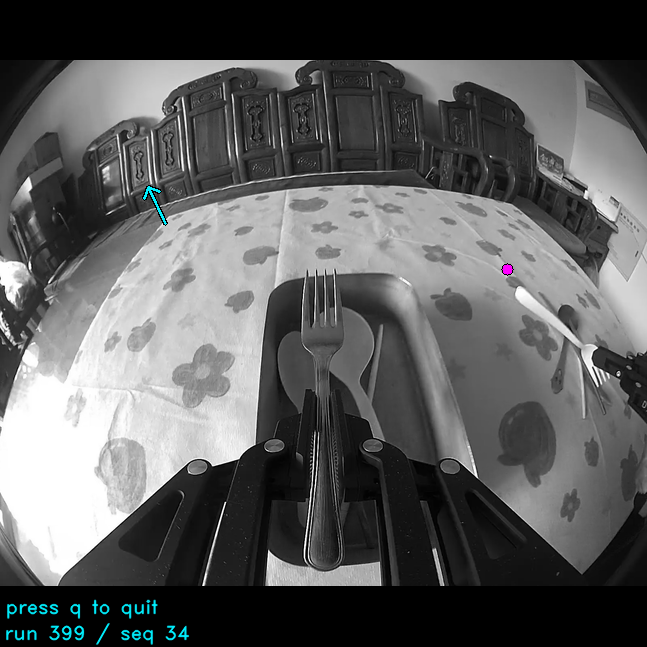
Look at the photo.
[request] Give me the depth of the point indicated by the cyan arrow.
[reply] about 93.8 cm
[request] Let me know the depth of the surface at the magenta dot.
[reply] about 30.5 cm
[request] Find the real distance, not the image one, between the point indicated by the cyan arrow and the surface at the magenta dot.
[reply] about 157.8 cm
